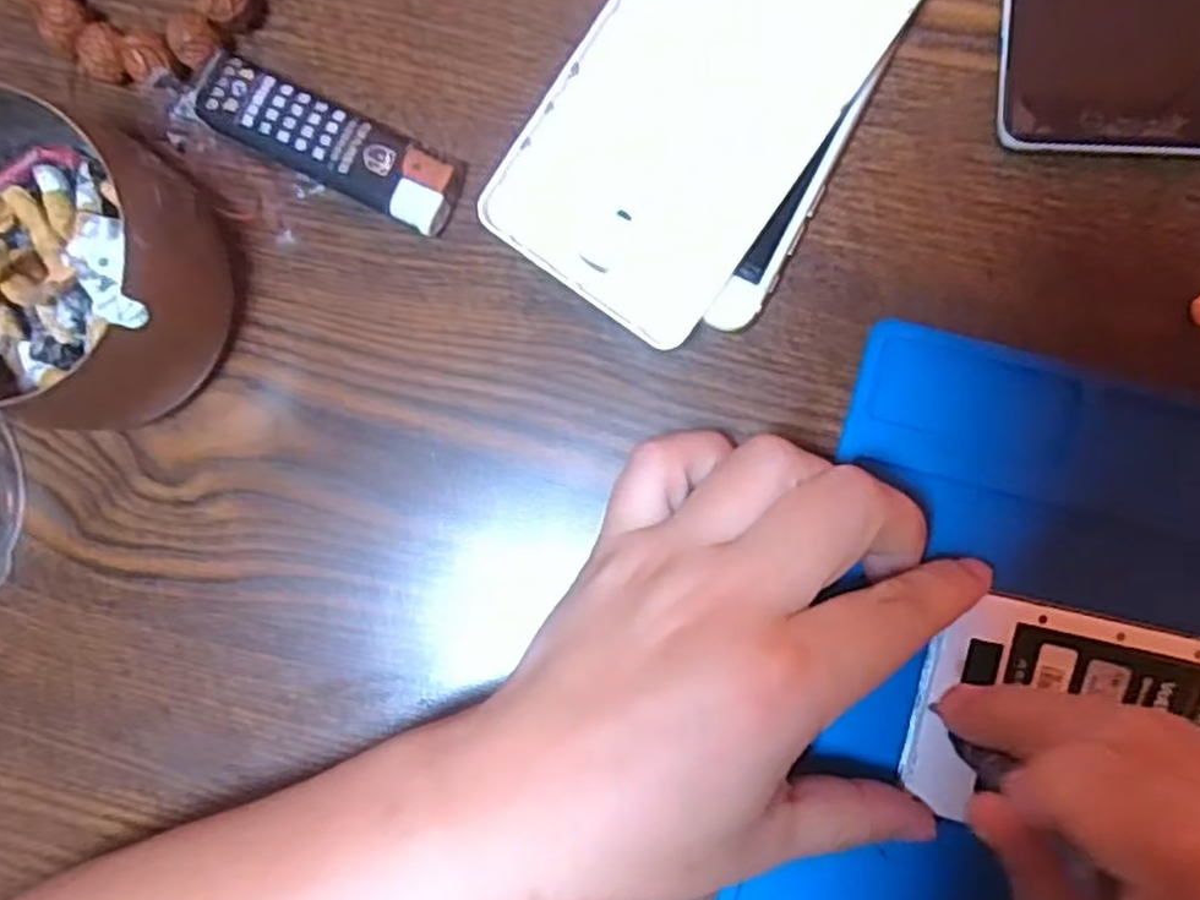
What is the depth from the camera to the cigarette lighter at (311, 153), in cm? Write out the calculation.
Edges: (193, 83), (454, 207)
True size parallel to the image plane ≈ 8.7 cm
Size in pixels = sqrt((454 - 193)^2 + (207 - 83)^2) = 289 px
Focal length ≈ 880 px
Distance from the camera = focal length * true size / size in pixels = 880 * 8.7 / 289 = 26.5 cm
